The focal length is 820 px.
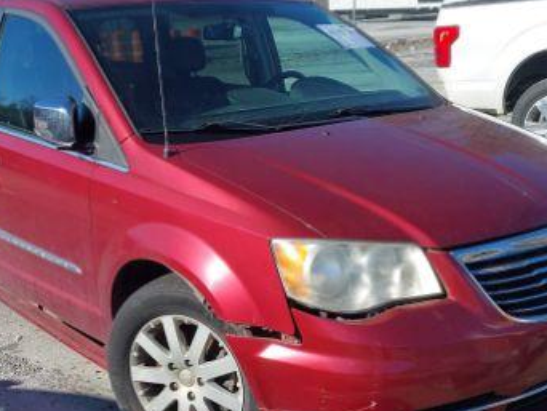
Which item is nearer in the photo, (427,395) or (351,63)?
(427,395)

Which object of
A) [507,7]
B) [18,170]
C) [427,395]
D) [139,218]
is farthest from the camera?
[507,7]

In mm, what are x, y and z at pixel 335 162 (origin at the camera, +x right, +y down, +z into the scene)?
(227, -159, 3061)

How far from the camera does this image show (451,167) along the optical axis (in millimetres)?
3080

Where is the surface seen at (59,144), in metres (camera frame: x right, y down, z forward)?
(-0.88, -0.25, 3.37)

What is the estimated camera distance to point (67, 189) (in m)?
3.42

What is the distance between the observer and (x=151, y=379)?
3.16m

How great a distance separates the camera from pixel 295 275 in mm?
2615

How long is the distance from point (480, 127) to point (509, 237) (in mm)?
1061

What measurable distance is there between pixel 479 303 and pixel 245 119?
134 centimetres

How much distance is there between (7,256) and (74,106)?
1.11 metres

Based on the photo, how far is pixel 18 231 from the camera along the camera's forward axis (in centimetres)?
386

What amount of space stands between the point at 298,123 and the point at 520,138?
3.21 feet

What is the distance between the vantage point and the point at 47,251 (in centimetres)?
368

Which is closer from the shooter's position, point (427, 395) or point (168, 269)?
point (427, 395)

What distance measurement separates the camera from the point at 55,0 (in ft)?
12.5

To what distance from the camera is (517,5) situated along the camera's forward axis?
284 inches

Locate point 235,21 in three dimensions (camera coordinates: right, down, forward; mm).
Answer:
(-187, -906, 4074)

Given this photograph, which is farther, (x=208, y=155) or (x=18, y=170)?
(x=18, y=170)

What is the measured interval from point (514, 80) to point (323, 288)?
213 inches

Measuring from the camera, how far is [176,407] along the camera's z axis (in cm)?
316

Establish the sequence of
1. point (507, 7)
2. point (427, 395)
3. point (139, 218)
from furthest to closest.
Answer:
1. point (507, 7)
2. point (139, 218)
3. point (427, 395)

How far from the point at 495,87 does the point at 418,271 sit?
17.1ft
